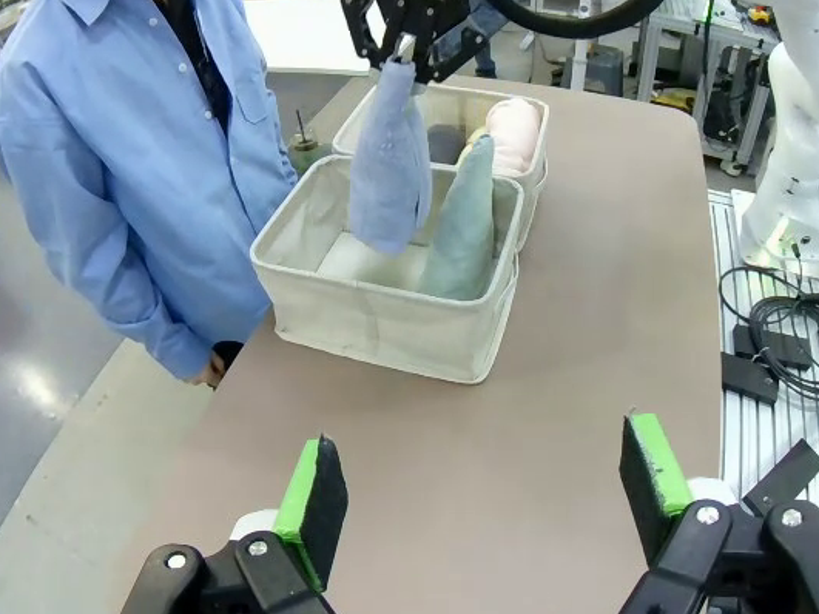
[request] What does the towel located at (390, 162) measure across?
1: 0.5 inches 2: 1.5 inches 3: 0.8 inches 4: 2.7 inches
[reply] 4: 2.7 inches
